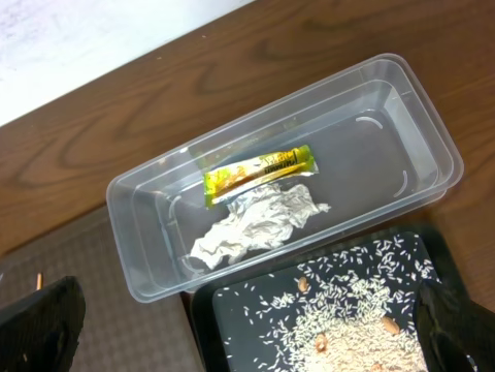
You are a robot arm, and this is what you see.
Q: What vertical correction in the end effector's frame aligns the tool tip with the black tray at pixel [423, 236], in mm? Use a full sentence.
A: For the arm to point straight at the black tray at pixel [423, 236], its up/down shift in the gripper frame is 126 mm down.
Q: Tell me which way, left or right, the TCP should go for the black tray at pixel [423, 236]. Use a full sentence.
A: With respect to the fingers, the black tray at pixel [423, 236] is located on the right.
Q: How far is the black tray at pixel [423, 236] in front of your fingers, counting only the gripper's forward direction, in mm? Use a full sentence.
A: The remaining forward travel before the fingers are even with the black tray at pixel [423, 236] is 229 mm.
